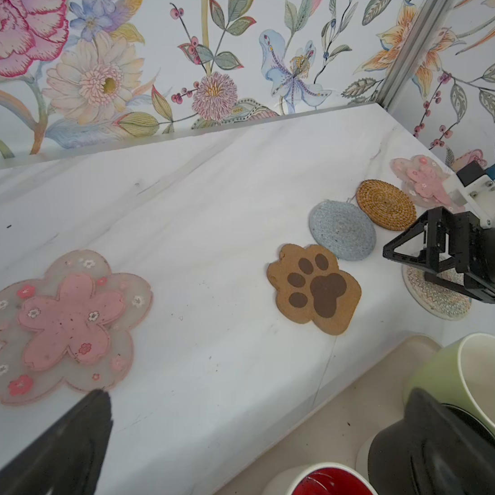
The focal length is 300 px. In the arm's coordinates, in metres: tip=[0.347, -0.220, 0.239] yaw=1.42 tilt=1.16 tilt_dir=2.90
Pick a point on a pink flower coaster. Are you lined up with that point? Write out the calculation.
Pink flower coaster: at (69, 323)
Spot straight below the gripper: (205, 469)
Offset right in the image: about -0.150 m
Offset up in the image: about 0.114 m
Image right, in the arm's axes = (cos(yaw), sin(yaw)) = (cos(1.42), sin(1.42)) = (0.150, 0.989)
Image up, in the arm's axes = (-sin(yaw), cos(yaw)) = (-0.989, 0.150)
Move = offset right * image right + offset up * image up = -0.150 * (0.150, 0.989) + 0.114 * (-0.989, 0.150) = (-0.135, -0.131) m
Goal = tip + move = (0.347, -0.220) + (-0.135, -0.131) = (0.212, -0.351) m
Length of the move = sqrt((-0.135)^2 + (-0.131)^2) = 0.188 m
Lined up (within 0.02 m)? 0.188 >= 0.02, so no
